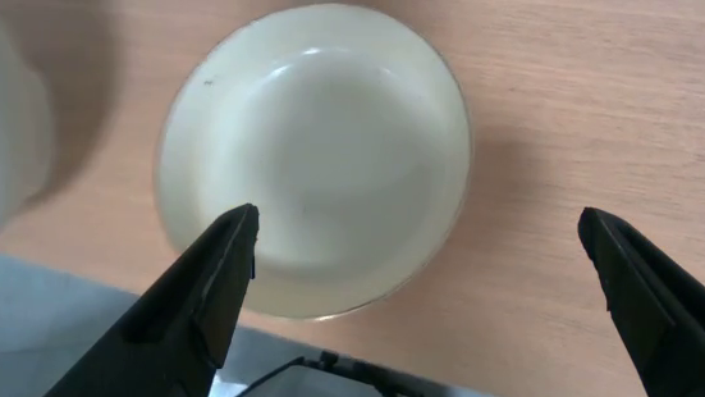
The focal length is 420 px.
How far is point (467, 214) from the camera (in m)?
0.188
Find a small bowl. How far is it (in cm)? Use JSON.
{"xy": [315, 154], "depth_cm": 20.5}
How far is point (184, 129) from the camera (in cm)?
20.1
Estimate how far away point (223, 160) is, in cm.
21.0
